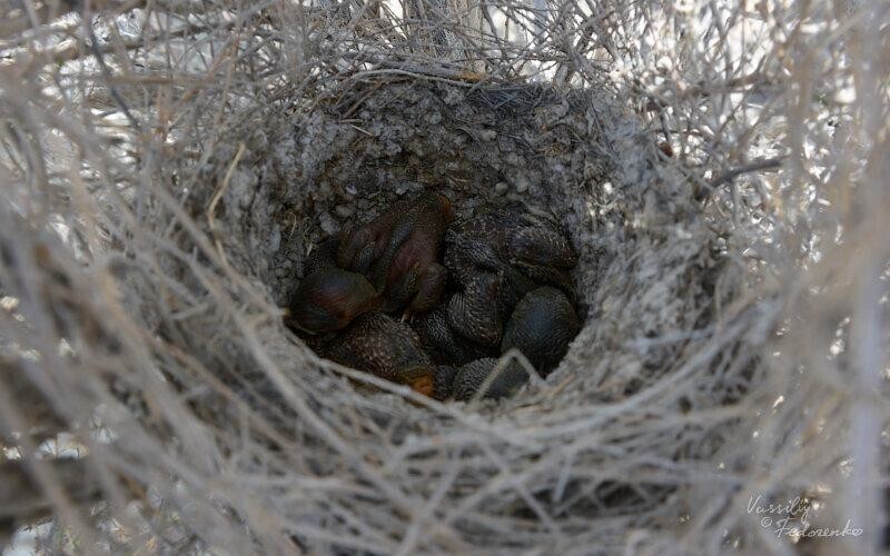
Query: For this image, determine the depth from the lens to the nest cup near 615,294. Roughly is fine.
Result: approximately 0.26 m
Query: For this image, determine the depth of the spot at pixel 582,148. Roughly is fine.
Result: approximately 0.29 m
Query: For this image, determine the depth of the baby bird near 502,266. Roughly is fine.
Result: approximately 0.30 m
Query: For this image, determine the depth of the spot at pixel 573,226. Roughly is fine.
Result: approximately 0.30 m
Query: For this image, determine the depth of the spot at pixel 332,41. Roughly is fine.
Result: approximately 0.30 m
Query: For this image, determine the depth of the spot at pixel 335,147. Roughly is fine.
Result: approximately 0.30 m
